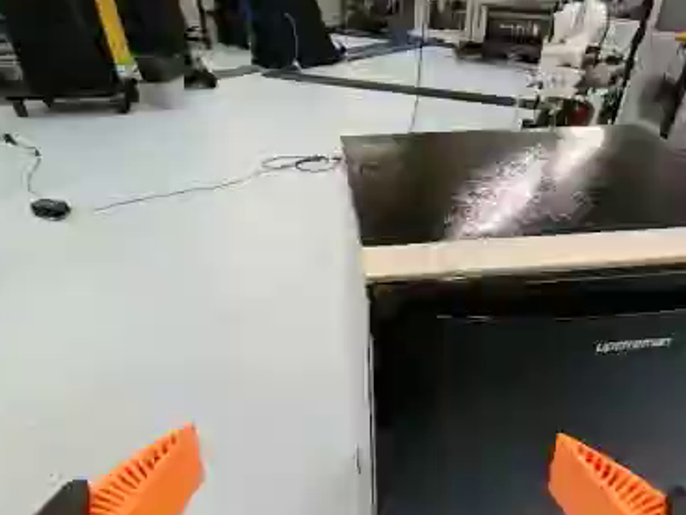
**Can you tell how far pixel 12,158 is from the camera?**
~3266 mm.

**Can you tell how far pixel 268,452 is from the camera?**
~1109 mm.

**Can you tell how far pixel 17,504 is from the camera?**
~1022 mm.

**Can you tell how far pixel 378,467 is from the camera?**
~443 mm.

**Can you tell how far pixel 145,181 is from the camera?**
~2824 mm.

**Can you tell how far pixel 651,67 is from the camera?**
~2888 mm.

